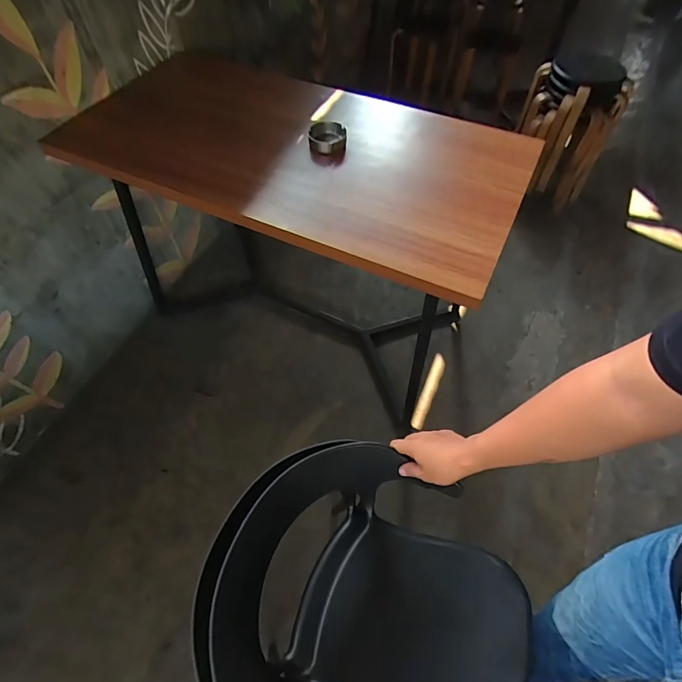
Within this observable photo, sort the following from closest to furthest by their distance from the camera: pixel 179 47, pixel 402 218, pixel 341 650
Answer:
pixel 341 650 → pixel 402 218 → pixel 179 47

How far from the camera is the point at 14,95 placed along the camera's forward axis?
3.342ft

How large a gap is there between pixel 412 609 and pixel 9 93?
1477 millimetres

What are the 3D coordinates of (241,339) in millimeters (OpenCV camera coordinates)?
(-402, -5, 1648)

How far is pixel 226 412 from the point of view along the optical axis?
1475 mm

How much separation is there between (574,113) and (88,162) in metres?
1.937

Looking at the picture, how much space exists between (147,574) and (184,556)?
111 mm

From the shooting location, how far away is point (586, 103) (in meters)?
1.800

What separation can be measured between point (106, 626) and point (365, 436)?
36.42 inches

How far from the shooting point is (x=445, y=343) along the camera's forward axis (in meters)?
1.631

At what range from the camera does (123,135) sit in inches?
40.13

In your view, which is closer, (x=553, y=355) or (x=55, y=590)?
(x=55, y=590)

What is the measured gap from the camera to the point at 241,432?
1.428 m

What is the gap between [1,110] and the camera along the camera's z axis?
3.305ft

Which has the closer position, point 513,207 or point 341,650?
point 341,650

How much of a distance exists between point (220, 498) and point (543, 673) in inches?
37.03

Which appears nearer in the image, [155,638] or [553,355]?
[155,638]

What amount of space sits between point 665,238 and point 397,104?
69.58 inches

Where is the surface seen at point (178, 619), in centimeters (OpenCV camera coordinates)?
(-45.6, 78.1, 114.3)

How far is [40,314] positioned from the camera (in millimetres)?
1302

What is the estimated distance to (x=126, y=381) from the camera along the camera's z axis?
1539mm

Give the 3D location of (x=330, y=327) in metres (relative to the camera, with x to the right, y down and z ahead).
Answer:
(-0.043, -0.053, 1.627)

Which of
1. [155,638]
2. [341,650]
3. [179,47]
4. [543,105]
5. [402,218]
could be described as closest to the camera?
[341,650]
